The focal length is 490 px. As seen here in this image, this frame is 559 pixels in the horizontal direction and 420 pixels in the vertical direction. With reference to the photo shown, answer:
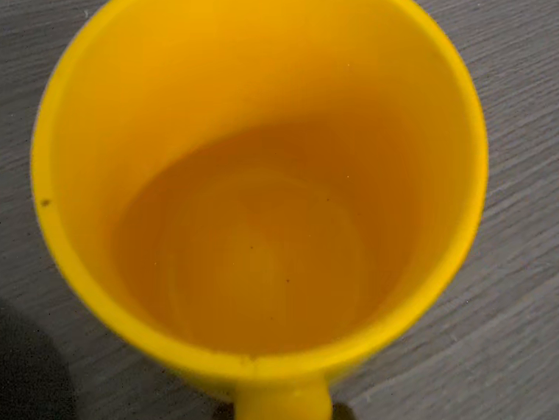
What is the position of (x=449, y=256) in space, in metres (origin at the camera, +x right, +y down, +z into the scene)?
(0.027, 0.006, 0.079)

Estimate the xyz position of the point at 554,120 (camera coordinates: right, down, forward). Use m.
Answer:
(0.130, -0.040, 0.230)

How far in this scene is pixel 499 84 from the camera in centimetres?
23.4

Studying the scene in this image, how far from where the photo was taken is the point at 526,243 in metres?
0.203

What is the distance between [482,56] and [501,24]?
0.026 meters

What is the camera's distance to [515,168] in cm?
21.7

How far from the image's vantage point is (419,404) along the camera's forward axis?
175 mm

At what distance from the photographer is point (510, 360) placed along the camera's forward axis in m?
0.185

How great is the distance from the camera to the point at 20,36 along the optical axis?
20.6 centimetres

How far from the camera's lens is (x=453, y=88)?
0.302 ft

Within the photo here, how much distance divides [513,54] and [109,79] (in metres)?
0.215

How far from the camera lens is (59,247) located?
0.077 metres

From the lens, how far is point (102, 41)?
3.69 inches

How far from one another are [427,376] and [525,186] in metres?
0.090

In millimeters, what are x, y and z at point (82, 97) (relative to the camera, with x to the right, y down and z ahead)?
(-38, -21, 93)
